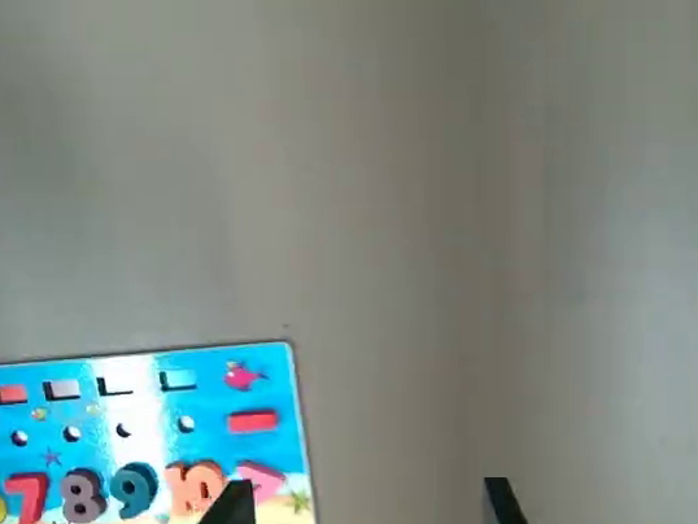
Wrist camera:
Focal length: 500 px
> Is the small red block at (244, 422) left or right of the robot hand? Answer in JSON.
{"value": "left"}
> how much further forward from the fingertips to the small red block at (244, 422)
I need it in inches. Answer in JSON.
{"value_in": 7.4}
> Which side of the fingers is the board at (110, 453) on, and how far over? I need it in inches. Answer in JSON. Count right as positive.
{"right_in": -7.8}
